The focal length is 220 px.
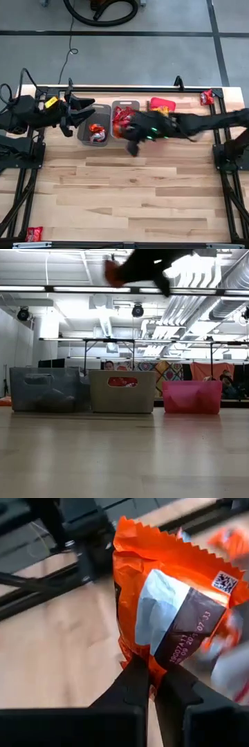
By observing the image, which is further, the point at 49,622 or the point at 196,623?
the point at 49,622

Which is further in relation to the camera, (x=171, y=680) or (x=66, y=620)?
(x=66, y=620)

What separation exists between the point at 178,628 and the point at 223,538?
0.47 meters

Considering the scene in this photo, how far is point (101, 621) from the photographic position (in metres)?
0.46

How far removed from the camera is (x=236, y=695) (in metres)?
0.29

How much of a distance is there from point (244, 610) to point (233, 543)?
0.17 m

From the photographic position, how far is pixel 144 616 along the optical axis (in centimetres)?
8.7

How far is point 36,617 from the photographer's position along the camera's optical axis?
52.3 cm

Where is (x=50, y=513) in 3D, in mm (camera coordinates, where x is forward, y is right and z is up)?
(831, -273, 401)

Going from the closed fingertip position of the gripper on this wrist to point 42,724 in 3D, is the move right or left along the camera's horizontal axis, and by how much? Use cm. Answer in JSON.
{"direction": "left", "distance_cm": 2.7}

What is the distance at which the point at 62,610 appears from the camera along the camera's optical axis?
1.676ft

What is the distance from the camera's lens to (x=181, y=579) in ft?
0.28

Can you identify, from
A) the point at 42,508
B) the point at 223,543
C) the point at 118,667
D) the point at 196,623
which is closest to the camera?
the point at 196,623

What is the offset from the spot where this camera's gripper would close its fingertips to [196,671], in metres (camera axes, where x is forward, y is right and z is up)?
(0.222, 0.093, -0.054)

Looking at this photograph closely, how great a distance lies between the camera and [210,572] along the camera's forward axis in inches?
3.41

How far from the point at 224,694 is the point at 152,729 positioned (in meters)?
0.11

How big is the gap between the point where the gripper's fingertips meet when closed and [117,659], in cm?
28.8

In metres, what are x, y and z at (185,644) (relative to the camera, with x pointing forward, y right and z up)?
(0.086, 0.024, -0.008)

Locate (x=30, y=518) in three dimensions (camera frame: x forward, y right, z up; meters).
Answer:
(0.827, -0.345, 0.381)

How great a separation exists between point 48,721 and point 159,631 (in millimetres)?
57

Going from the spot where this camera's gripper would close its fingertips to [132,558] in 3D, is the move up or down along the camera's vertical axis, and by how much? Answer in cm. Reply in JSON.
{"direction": "up", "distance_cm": 4.4}

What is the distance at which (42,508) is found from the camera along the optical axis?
0.82 metres

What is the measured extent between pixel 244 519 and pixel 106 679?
47.5 cm

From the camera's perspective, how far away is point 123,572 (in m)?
0.09

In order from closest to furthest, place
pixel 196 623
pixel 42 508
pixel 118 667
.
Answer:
1. pixel 196 623
2. pixel 118 667
3. pixel 42 508

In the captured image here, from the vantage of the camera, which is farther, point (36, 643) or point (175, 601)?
point (36, 643)

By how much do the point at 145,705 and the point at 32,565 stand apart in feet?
2.27
